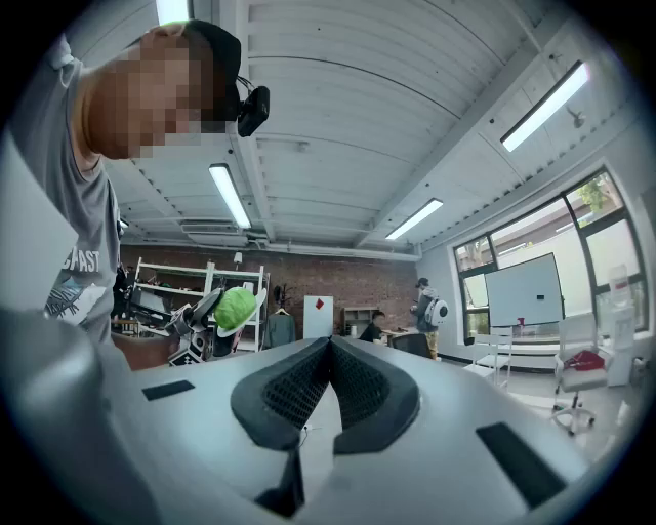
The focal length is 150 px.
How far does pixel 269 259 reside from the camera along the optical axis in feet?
10.947

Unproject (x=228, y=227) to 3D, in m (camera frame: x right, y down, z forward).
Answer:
(-1.818, -0.657, 2.477)

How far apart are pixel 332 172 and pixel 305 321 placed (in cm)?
230.6

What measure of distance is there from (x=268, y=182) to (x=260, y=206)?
0.374 meters

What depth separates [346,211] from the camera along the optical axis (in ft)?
8.299

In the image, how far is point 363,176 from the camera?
1772mm

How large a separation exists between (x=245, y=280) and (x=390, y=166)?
3.217 meters

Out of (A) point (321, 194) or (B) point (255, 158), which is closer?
(B) point (255, 158)

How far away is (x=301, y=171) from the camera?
5.618 ft

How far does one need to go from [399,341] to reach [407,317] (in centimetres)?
244.8

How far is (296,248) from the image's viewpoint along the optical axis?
3.114 meters

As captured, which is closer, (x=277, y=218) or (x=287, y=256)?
(x=277, y=218)

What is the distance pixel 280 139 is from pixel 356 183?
3.481 feet

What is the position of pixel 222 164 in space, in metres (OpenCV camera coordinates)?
(-0.992, -0.931, 1.139)

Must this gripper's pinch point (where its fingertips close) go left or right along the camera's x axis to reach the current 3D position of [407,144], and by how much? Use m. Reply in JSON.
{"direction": "right", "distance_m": 0.825}

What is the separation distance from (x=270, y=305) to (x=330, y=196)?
2.385 meters

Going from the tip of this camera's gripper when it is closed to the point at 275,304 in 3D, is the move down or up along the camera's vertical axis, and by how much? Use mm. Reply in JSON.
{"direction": "down", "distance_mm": 792}

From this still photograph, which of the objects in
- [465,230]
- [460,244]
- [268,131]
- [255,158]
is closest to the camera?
[268,131]

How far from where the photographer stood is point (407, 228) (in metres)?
2.286

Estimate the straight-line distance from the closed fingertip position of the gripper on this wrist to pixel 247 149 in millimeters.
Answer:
1698

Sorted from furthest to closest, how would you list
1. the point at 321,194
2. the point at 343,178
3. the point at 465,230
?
the point at 465,230 > the point at 321,194 > the point at 343,178

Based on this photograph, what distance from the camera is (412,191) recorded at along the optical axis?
1691 mm

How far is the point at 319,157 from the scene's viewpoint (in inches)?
59.43

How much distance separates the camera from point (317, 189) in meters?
2.022

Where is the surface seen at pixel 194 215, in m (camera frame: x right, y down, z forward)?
(-2.673, -0.947, 2.433)

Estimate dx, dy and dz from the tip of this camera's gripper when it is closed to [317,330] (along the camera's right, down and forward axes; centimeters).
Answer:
(-18.3, 111.5, 243.1)
